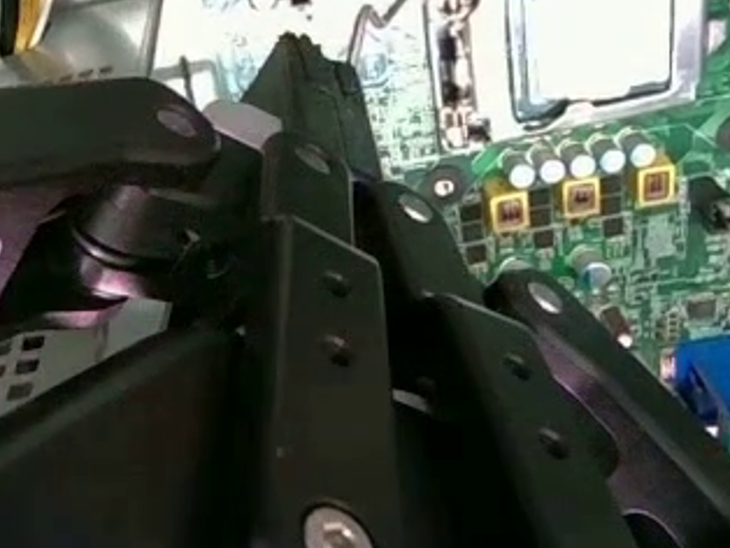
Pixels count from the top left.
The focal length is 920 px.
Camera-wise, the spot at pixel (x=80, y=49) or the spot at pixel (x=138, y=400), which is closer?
the spot at pixel (x=138, y=400)
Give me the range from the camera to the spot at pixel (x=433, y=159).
23.5 centimetres
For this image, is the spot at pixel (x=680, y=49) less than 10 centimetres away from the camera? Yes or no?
no
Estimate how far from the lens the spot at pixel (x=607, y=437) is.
11.3 centimetres
